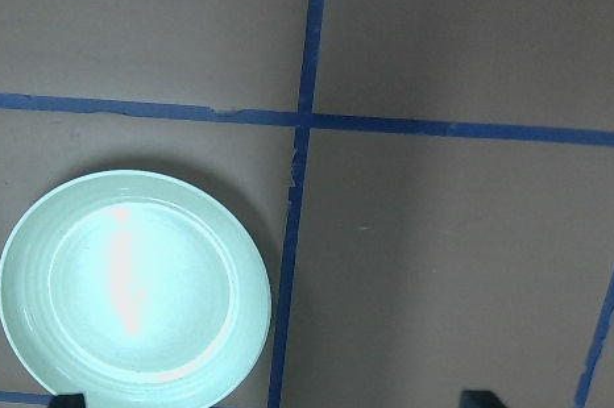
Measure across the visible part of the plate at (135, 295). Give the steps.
Real size ≈ 19.5 cm
Edge pixels: (13, 229), (255, 361)
Size in the image = √((255 − 13)² + (361 − 229)²) = 276 px
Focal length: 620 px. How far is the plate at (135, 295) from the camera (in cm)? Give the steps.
Depth = focal length × real size ÷ size in the image = 620 × 19.5 ÷ 276 = 43.8 cm
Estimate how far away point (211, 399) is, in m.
0.463
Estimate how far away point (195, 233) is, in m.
0.438
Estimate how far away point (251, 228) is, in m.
0.443
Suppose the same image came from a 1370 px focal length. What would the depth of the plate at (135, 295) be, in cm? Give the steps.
Depth = focal length × real size ÷ size in the image = 1370 × 19.5 ÷ 276 = 96.8 cm
